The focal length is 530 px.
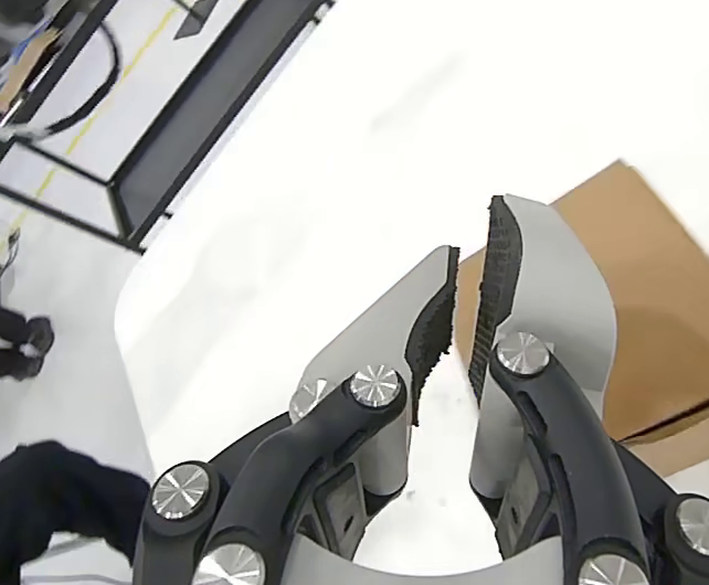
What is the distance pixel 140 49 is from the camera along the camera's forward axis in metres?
2.787

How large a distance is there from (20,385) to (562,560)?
2563mm

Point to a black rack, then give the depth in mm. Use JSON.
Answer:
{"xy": [202, 98], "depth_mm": 1390}

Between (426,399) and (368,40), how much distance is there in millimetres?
310

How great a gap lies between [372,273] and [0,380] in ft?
8.228

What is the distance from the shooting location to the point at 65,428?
1903mm

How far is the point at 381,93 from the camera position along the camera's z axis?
397mm

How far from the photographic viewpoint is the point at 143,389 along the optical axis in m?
0.462

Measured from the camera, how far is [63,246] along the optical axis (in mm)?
2522

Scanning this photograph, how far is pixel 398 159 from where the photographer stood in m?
0.359

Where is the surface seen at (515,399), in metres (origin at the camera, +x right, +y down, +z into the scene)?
(0.023, 0.017, 0.080)

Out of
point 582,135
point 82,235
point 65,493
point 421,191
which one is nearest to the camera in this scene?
point 582,135

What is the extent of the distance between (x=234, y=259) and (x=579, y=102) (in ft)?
0.955

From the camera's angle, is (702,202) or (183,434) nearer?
(702,202)

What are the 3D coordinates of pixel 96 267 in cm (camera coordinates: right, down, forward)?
(-103.5, -8.9, 223.6)

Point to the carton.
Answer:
(687, 331)

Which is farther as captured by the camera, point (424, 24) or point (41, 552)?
point (41, 552)

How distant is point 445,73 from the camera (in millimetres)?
357

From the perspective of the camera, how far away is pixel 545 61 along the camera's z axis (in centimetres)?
29.9
